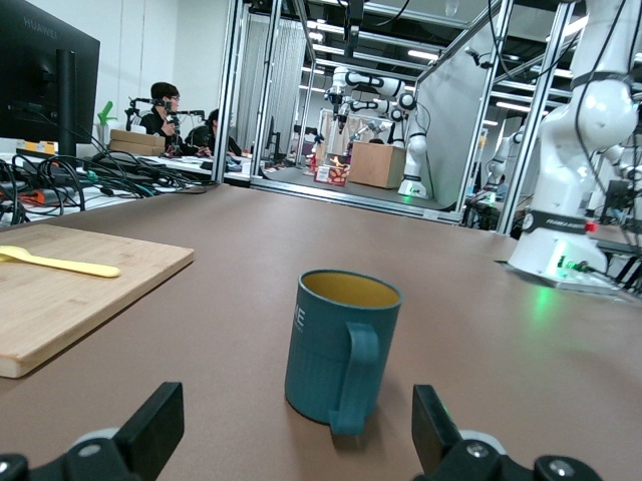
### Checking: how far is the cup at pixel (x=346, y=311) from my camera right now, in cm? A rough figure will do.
Around 26 cm.

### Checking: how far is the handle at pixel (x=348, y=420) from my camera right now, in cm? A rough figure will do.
Around 25 cm.

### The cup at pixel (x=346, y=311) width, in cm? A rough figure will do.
Around 7 cm.

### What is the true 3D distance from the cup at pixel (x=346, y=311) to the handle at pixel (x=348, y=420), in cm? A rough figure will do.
Around 7 cm.

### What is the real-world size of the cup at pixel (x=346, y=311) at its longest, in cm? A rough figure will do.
Around 12 cm.

